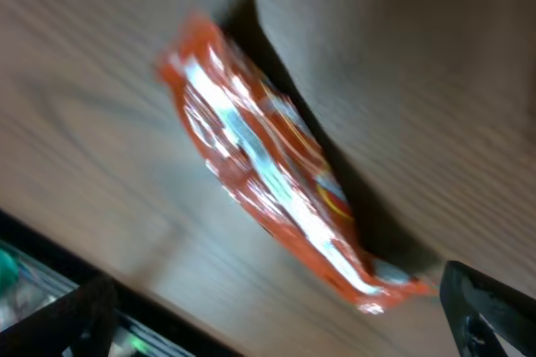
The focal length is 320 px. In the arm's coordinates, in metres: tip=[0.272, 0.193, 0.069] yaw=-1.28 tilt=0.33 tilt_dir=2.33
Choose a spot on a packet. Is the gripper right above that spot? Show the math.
Packet: pixel (273, 198)
Spot straight below the gripper: (310, 186)
Error right in the image: about -0.015 m
Error up in the image: about -0.009 m
Image right, in the arm's axes = (cos(yaw), sin(yaw)) = (cos(-1.28), sin(-1.28)) = (0.287, -0.958)
Image up, in the arm's axes = (-sin(yaw), cos(yaw)) = (0.958, 0.287)
Move = error right * image right + error up * image up = -0.015 * (0.287, -0.958) + (-0.009) * (0.958, 0.287) = (-0.013, 0.012) m
Target = tip + move = (0.272, 0.193) + (-0.013, 0.012) = (0.259, 0.205) m
Length of the move = sqrt((-0.013)^2 + 0.012^2) = 0.018 m
Lined up (within 0.02 m)? 0.018 < 0.02, so yes
